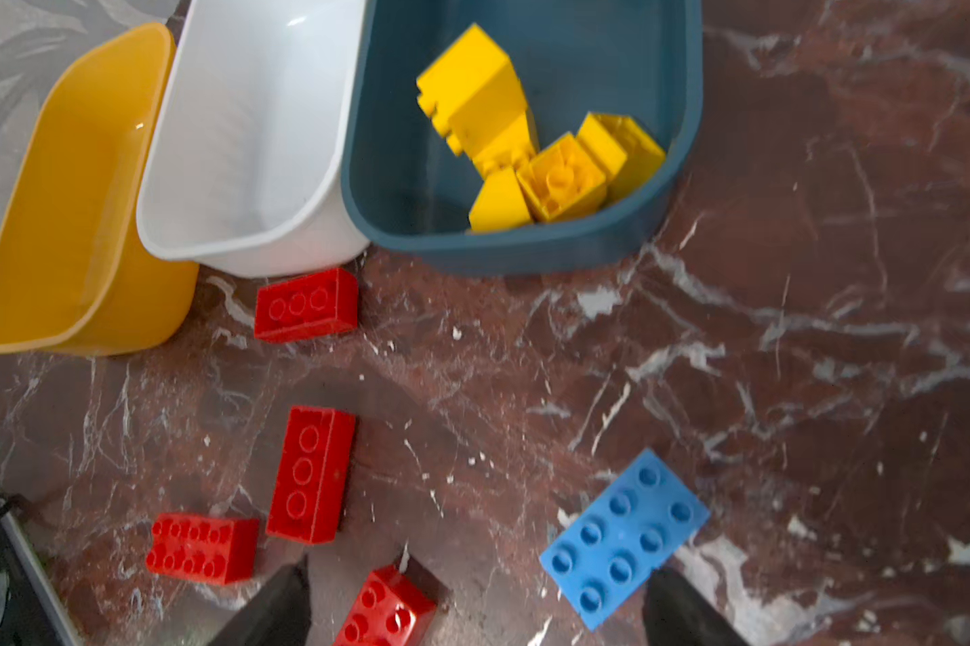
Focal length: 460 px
<question>Which of the gripper's sides, right or left, faces the blue lego @ 647,512 from the wrist camera's view? Answer in JSON.</question>
<answer>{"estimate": "right"}</answer>
<question>Is it wrong to say that the red lego @ 386,625 sits right of the blue lego @ 647,512 from the camera's point of view? Answer in JSON.</question>
<answer>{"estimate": "yes"}</answer>
<question>Measuring in pixels up from the bottom edge of the photo, is the red lego @ 386,625 at a greater height than the blue lego @ 647,512? Answer in JSON.</question>
<answer>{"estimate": "no"}</answer>
<question>Were the white container @ 240,199 exchanged with an item placed at the very middle of the picture, in which direction, right or left, would the item be carried? Answer in JSON.</question>
<answer>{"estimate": "left"}</answer>
